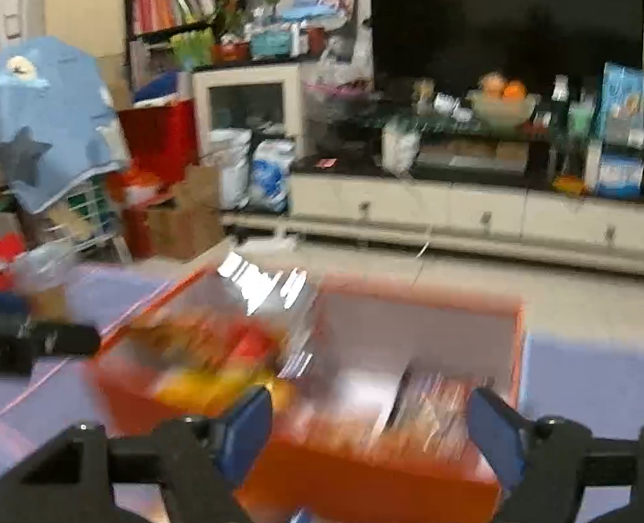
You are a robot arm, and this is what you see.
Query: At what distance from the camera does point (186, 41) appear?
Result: 203.3 centimeters, roughly.
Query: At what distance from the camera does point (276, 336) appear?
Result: 37.9 centimeters, roughly.
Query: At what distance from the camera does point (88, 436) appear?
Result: 8.0 centimeters, roughly.
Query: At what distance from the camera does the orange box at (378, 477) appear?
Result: 23.2 centimeters, roughly.
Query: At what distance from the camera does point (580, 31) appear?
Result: 135.9 centimeters, roughly.
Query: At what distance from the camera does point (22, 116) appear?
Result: 128.2 centimeters, roughly.
